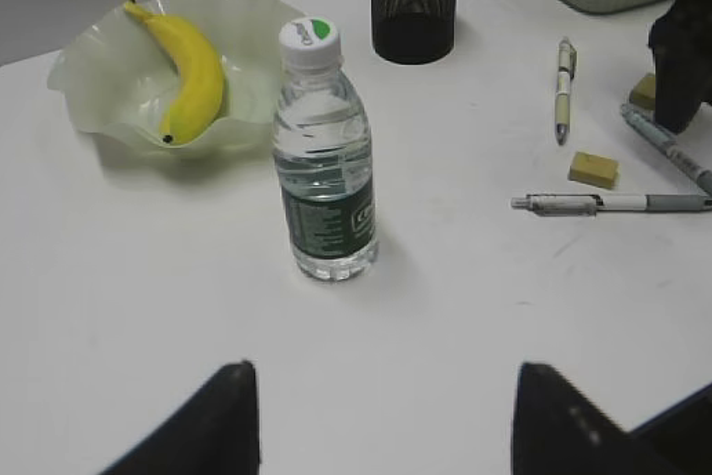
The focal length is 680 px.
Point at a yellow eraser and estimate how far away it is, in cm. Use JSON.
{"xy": [594, 170], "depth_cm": 49.8}
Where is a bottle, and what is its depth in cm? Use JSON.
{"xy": [320, 123], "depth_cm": 36.6}
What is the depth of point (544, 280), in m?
0.445
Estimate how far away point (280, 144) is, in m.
0.379
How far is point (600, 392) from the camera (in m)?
0.390
